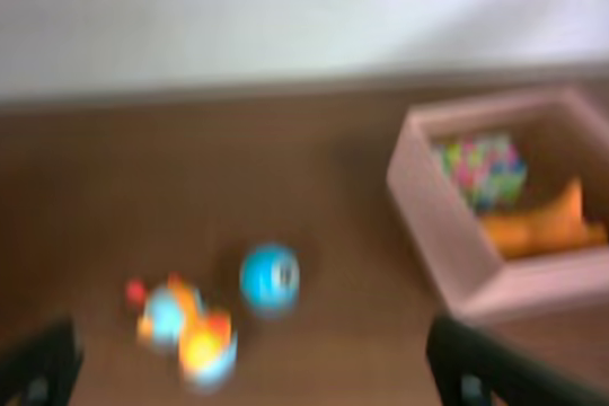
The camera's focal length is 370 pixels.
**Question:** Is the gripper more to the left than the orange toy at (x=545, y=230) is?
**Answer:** yes

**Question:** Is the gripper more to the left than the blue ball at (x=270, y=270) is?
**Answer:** yes

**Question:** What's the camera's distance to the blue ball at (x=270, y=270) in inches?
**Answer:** 13.2

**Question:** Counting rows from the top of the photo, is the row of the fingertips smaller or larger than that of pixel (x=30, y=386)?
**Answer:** smaller

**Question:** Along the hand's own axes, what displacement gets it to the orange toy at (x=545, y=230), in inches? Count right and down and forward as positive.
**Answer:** 10.9, 4.1, 9.1

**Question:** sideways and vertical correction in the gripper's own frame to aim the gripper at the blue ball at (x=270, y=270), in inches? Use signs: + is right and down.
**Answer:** 0.5, 5.1

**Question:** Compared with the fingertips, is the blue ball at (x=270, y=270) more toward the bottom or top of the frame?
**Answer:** top

